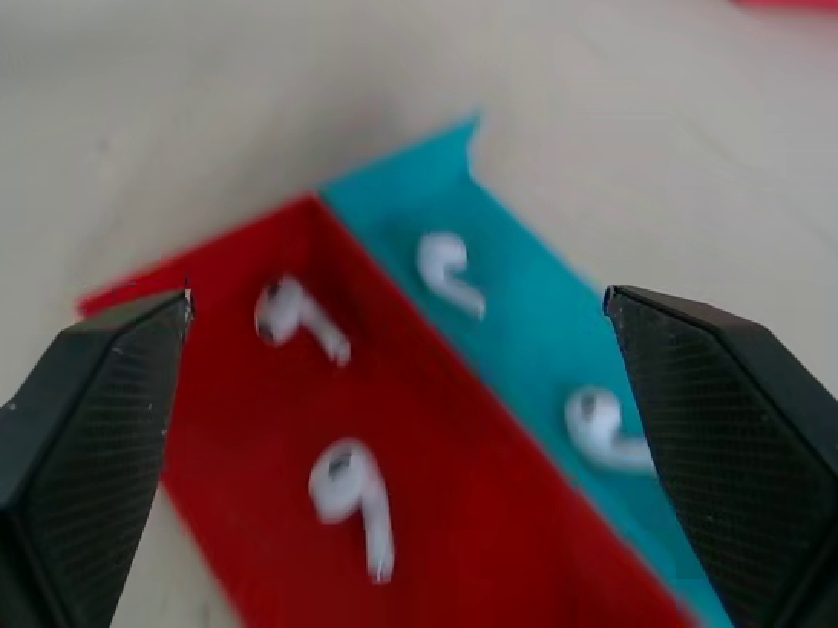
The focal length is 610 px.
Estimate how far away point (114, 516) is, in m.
0.07
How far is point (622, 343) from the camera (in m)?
0.10
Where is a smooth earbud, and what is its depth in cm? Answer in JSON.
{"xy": [440, 259], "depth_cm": 20.2}
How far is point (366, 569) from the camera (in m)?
0.15
